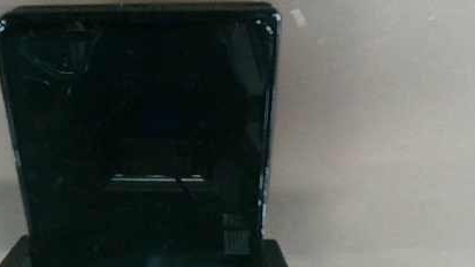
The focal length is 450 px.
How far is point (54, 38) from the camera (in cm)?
10.7
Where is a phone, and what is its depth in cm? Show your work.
Position in the image: (139, 103)
Edge pixels: (21, 185), (266, 185)
Size in the image = 266 − 21 = 245 px
True size ≈ 6.7 cm
Distance from the camera = focal length × true size ÷ size in the image = 450 × 6.7 ÷ 245 = 12.3 cm
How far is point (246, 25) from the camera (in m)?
0.106
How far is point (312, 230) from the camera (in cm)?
16.5
